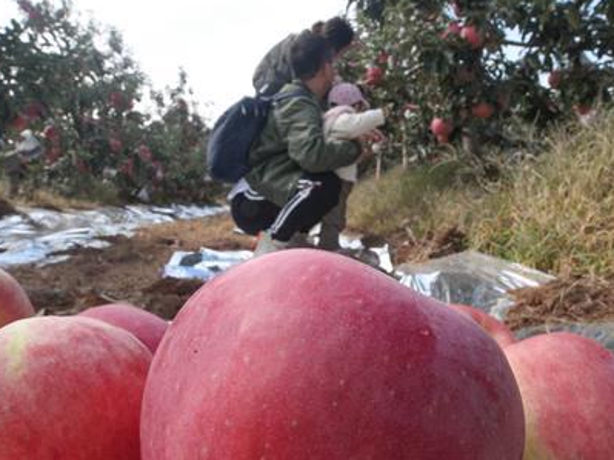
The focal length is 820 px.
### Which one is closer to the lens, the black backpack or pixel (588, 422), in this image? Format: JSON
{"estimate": "pixel (588, 422)"}

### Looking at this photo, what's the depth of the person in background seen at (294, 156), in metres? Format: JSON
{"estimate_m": 3.47}

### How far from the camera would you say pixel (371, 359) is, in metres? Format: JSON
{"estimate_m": 0.91}

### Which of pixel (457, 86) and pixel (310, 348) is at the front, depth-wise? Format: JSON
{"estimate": "pixel (310, 348)"}

